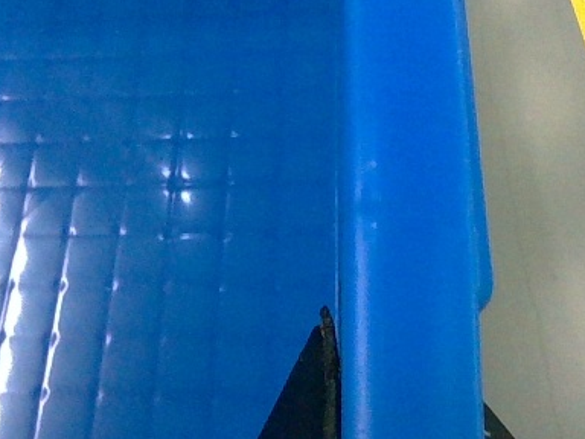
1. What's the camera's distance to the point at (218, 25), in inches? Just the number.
10.6
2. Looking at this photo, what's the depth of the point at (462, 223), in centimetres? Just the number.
7.1
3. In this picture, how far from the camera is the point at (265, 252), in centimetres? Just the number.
24.8
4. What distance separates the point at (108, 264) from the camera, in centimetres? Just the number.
23.9
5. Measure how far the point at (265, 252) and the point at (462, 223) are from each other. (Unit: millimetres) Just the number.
180
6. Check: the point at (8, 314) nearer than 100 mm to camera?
No.
